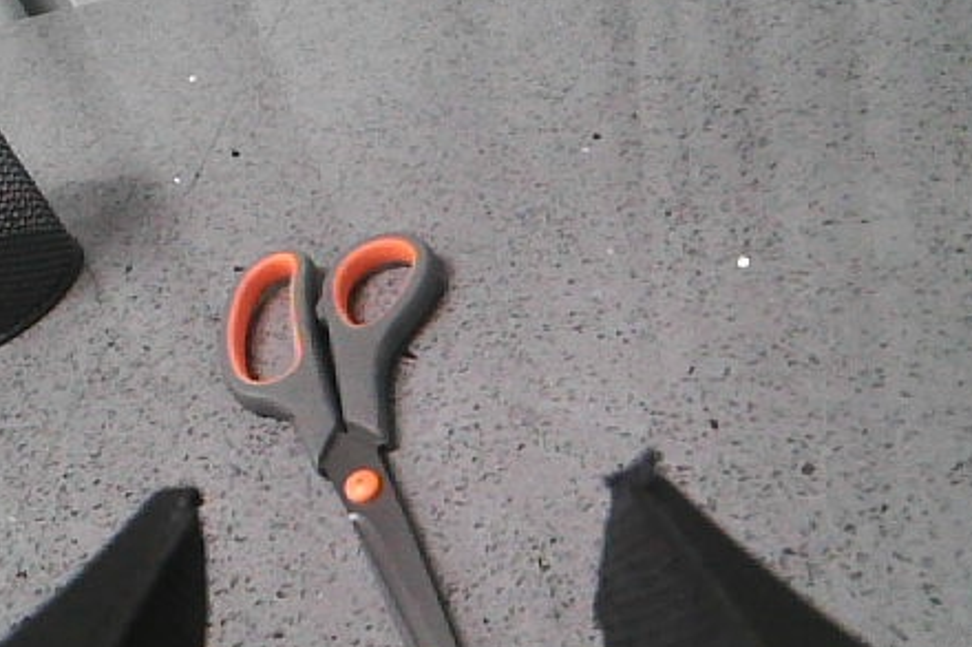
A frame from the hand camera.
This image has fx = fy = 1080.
The scissors at column 336, row 387 is on the left or the right of the end effector?
left

How far ahead, along the approach direction, is the scissors at column 336, row 387 from the gripper fingers (inches)?
roughly 8.0 inches

